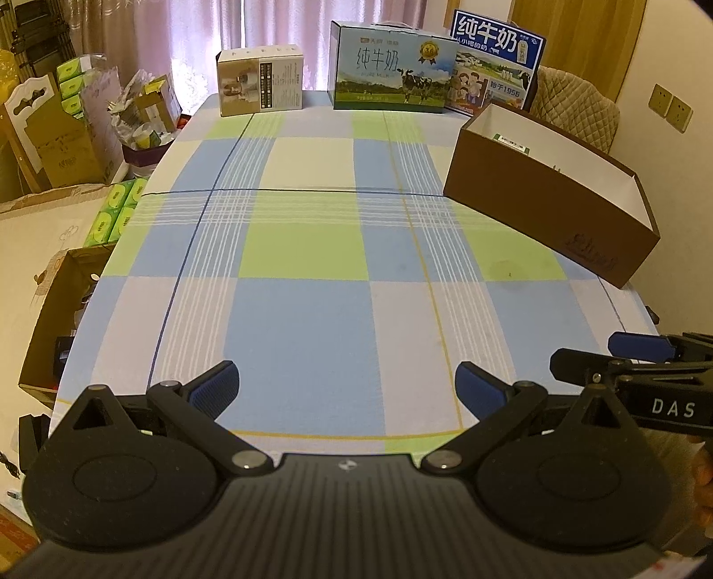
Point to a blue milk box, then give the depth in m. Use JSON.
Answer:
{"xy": [494, 58], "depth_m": 0.599}

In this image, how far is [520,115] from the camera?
0.53 metres

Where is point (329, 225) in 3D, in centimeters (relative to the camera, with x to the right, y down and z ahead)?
(-2.3, -7.6, 43.1)

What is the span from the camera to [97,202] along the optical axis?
0.84 metres

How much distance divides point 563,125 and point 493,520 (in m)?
1.08

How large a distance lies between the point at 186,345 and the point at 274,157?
0.36 metres

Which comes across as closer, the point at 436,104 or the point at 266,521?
the point at 266,521

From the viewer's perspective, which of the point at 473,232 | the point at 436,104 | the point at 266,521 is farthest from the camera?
the point at 436,104

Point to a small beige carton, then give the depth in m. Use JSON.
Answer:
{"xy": [260, 83], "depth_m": 0.591}

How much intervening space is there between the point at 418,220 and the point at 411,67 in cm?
42.7

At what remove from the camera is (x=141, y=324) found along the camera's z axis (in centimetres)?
30.8

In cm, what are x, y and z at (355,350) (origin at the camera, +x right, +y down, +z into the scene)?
(0.8, 6.5, 31.6)

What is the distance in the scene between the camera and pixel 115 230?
0.64 metres

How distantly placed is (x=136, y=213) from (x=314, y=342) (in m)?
0.34

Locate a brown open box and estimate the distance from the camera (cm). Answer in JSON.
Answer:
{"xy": [547, 209], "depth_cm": 40.6}

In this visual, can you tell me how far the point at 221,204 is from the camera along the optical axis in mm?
444

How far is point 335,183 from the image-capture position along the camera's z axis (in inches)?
19.40

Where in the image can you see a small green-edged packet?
[512, 143]

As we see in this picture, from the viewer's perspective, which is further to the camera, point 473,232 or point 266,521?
point 473,232

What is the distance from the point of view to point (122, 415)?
0.07m

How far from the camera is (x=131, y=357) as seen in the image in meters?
0.28
